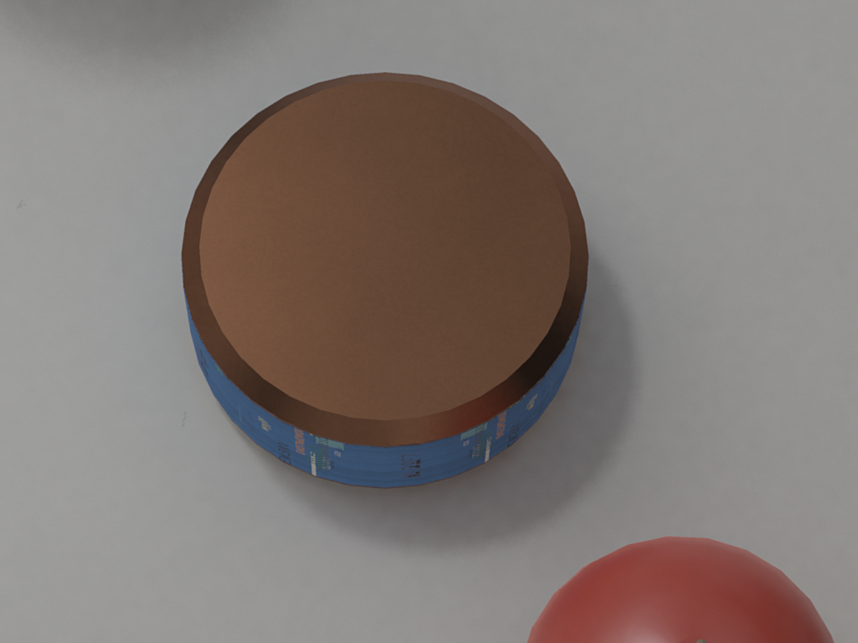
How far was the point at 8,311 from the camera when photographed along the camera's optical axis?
619mm

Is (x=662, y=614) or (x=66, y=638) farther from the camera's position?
(x=66, y=638)

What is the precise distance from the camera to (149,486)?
60.4cm

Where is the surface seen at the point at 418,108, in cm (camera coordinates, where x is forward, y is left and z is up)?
(60.0, 0.2, 4.5)

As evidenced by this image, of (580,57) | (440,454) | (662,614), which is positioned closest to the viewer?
(662,614)

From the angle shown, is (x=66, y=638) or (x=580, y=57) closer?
(x=66, y=638)

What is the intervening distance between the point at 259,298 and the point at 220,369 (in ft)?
0.055

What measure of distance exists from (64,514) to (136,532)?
0.052ft

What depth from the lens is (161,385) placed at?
0.613 metres

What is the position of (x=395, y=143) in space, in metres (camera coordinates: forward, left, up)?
(0.597, 0.007, 0.037)

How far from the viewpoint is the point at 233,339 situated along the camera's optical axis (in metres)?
0.579

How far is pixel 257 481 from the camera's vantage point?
605 mm

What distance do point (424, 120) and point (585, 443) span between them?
7.8 centimetres

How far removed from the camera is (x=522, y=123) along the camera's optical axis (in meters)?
0.603

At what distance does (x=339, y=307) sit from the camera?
583 millimetres

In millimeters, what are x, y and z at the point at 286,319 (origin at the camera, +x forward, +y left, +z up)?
(581, 29, 0)

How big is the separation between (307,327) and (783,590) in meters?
0.112

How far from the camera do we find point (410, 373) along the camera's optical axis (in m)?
0.577

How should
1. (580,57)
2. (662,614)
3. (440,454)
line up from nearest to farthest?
(662,614)
(440,454)
(580,57)

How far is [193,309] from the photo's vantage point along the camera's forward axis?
0.585 m

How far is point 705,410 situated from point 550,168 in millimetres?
64

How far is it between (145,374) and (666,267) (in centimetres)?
11.7
